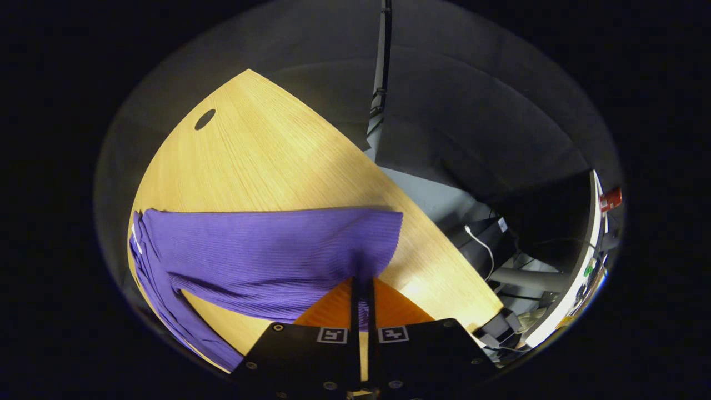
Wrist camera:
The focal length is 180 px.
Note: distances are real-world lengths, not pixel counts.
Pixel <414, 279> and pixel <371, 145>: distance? About 94.5 centimeters.
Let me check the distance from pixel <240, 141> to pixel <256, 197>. Somewhere around 10.0 centimeters.
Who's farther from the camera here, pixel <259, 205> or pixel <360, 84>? Looks like pixel <360, 84>.
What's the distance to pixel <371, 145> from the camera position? I'd estimate 96.5 centimeters.
